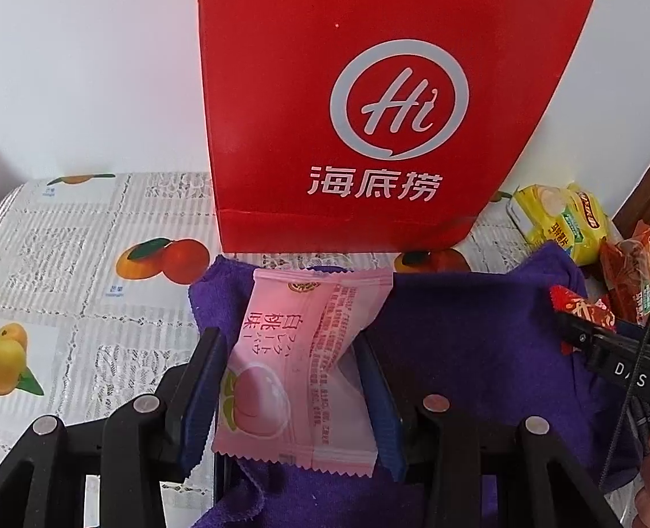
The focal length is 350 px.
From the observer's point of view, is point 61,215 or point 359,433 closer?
point 359,433

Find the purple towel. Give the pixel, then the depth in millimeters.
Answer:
(468, 336), 269 millimeters

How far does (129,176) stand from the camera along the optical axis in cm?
32.6

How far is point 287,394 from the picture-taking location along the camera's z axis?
0.097 meters

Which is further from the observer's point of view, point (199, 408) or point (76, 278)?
point (76, 278)

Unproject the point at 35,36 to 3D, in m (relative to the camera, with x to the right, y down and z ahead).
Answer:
(-0.256, -0.205, 0.182)

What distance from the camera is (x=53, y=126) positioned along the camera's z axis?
10.42 inches

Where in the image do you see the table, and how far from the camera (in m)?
(67,250), 0.258 m

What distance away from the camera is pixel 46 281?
0.772 feet

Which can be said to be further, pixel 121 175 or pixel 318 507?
pixel 121 175

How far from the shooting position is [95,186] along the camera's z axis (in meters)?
0.309

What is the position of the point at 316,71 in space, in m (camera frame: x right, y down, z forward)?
(-0.002, -0.099, 0.163)

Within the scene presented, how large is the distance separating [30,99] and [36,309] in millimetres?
215

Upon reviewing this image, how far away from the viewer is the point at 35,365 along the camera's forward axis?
19.1 cm

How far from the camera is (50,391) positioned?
18.4 cm

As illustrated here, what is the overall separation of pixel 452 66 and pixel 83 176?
37.3 cm

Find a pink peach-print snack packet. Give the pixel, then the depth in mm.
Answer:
(302, 365), 100 mm

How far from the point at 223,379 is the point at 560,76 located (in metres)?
0.255

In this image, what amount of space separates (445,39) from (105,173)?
35.5cm

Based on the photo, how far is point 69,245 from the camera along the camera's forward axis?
0.261 metres
